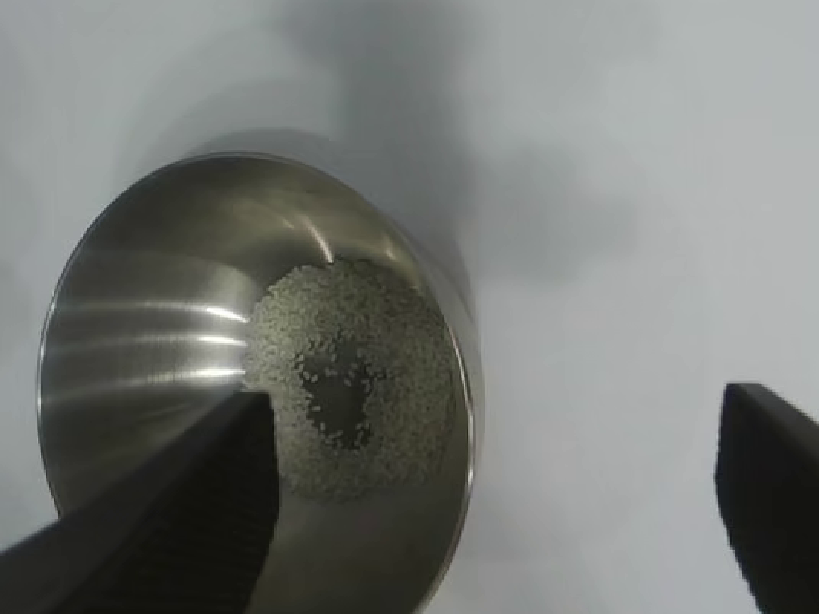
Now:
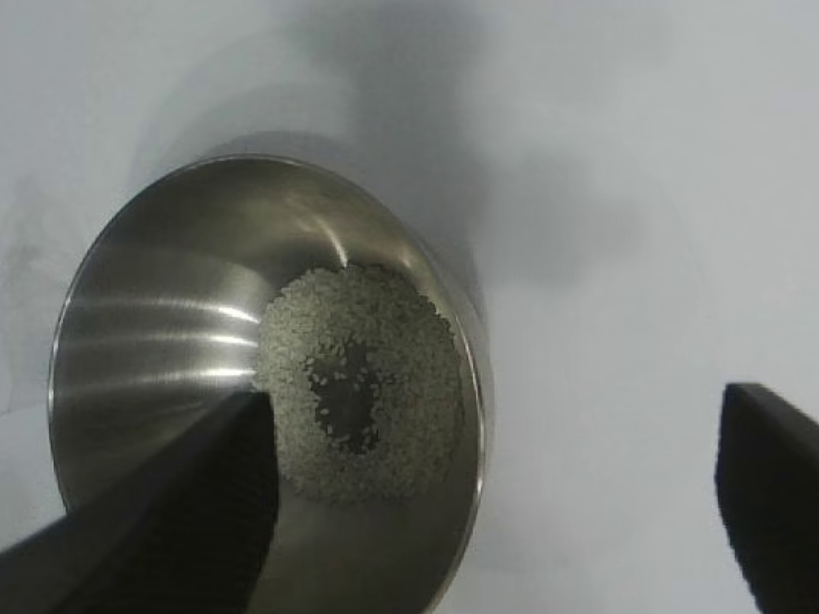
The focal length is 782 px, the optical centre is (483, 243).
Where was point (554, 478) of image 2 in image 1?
[547, 467]
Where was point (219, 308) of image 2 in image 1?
[207, 308]
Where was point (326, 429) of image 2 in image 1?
[319, 426]
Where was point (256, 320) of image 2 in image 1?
[244, 320]
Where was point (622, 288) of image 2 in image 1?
[609, 277]
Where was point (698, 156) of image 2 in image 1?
[682, 143]
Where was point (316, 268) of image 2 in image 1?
[302, 265]
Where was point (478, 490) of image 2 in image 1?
[469, 481]
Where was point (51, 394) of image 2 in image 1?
[39, 400]
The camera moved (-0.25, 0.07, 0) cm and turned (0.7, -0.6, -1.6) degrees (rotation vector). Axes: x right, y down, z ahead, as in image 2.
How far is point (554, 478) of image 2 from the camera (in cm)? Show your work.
In image 1: (547, 467)
Lens distortion: small
Corrected for the turn = (547, 467) rotated by (-0.7, 0.6, 1.6) degrees = (549, 479)
Shift in x = 549 - 554 = -5 px, too small to triangulate
Depth by eye ≈ 35.2 cm
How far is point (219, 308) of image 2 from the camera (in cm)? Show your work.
In image 1: (207, 308)
Lens distortion: small
Corrected for the turn = (207, 308) rotated by (-0.7, 0.6, 1.6) degrees = (214, 310)
Shift in x = 214 - 219 = -5 px, too small to triangulate
Depth by eye ≈ 38.2 cm
